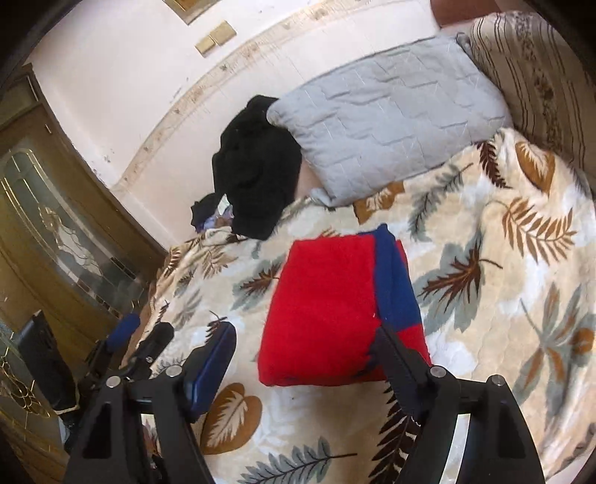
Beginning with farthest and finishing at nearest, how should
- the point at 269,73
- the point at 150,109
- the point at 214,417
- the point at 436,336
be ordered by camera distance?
the point at 150,109 > the point at 269,73 > the point at 214,417 > the point at 436,336

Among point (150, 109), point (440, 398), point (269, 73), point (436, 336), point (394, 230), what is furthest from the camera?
point (150, 109)

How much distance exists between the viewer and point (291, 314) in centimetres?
31.1

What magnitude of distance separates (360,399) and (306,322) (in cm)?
11.9

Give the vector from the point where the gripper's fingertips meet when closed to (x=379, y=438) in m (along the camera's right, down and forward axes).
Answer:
(0.080, 0.149, 0.048)

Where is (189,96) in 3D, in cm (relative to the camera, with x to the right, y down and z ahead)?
(-49.3, -72.6, 71.3)

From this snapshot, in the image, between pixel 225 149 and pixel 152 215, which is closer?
pixel 225 149

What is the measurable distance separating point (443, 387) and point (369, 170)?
0.449 meters

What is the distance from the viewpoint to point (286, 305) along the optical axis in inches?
12.93

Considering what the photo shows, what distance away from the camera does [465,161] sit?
33.7 cm

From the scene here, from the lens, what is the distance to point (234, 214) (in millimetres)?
733

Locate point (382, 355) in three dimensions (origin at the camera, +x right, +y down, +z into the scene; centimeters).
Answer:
(3.9, 4.5, 9.9)

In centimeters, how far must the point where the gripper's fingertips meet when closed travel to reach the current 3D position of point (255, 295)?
35.6

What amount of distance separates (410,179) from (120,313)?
1393mm

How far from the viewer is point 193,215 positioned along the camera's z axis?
3.448 feet

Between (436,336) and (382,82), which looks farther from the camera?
(382,82)

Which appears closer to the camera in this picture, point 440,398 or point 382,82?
point 440,398

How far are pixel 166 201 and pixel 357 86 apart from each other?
3.877 feet

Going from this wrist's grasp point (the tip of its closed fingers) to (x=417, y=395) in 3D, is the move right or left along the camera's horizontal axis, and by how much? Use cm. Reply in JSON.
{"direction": "right", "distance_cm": 4.0}

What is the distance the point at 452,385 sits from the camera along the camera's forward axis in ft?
0.197

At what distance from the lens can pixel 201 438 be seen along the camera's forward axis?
273mm

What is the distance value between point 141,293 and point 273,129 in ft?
3.723

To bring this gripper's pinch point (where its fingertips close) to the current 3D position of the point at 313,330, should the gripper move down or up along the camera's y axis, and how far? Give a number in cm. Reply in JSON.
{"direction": "down", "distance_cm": 4.6}

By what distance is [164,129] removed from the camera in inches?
32.38

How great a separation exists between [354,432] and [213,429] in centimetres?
23.3

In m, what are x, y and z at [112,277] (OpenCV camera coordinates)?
(-1.052, 0.082, 0.945)

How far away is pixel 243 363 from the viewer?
0.357m
